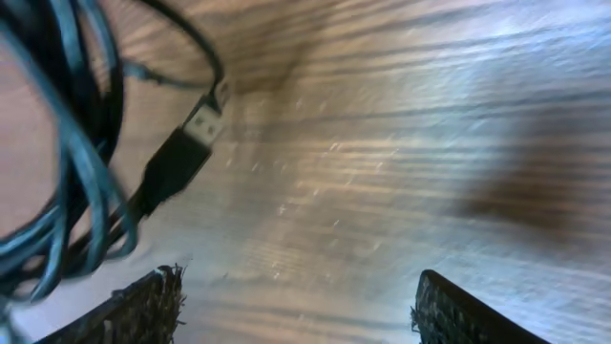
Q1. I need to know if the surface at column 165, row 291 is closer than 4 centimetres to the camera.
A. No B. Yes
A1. A

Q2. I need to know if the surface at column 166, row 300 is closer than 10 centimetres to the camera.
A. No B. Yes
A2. B

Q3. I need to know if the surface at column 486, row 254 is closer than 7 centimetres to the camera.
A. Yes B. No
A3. B

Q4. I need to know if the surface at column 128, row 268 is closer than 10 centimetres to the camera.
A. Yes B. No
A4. B

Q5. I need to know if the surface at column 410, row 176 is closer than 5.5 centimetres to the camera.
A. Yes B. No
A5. B

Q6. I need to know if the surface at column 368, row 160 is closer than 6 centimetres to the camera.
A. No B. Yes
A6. A

